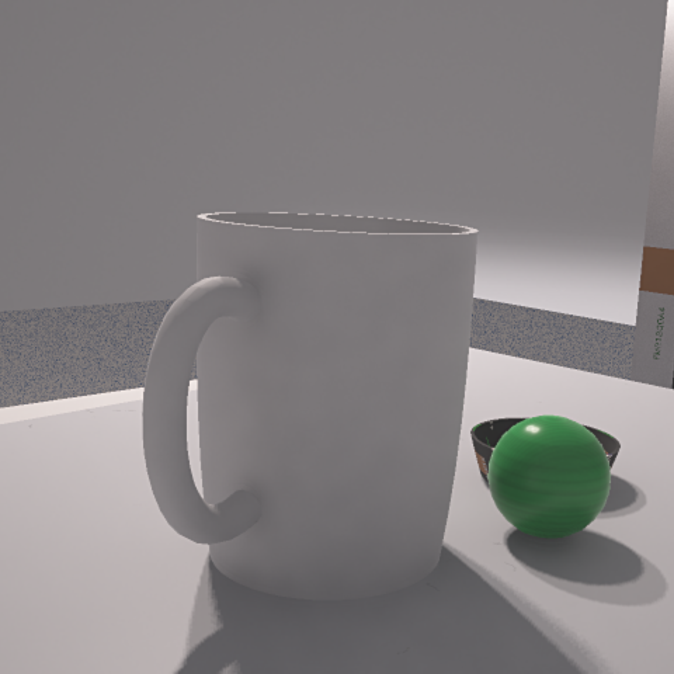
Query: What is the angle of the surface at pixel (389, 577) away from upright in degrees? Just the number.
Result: 7
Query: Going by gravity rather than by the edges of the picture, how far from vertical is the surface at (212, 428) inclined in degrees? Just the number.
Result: 3
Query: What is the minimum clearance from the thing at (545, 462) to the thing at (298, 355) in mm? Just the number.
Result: 15
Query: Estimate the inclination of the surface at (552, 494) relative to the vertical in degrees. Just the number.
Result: 2
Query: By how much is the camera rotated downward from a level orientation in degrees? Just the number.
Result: 11
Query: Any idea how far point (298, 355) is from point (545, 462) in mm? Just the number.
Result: 92
